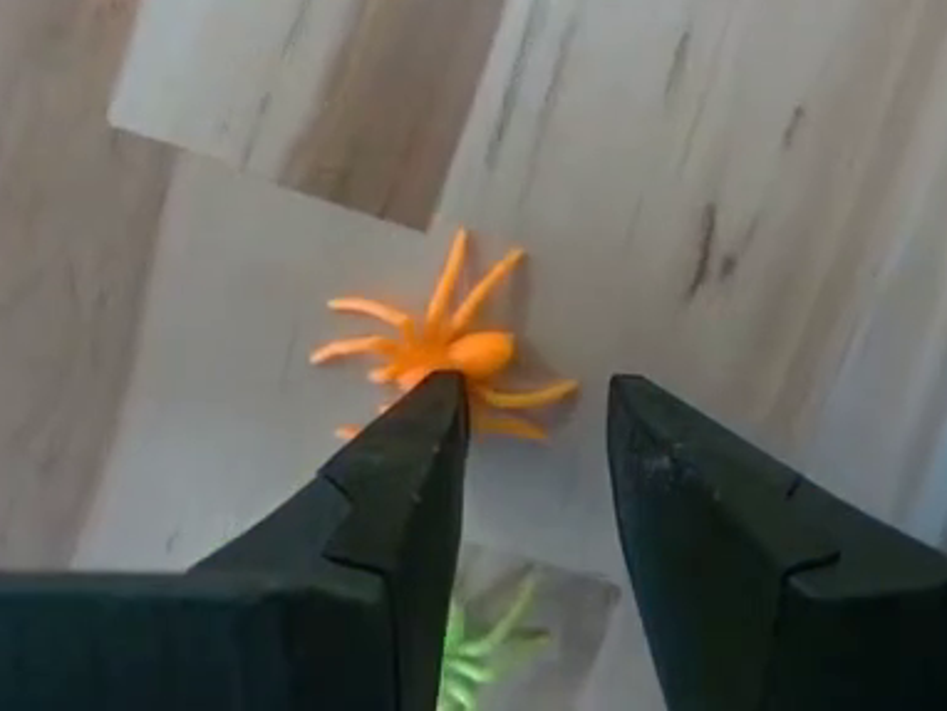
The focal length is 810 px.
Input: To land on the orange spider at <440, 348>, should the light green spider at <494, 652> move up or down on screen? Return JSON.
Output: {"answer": "up"}
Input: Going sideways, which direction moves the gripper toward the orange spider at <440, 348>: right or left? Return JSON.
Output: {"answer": "left"}
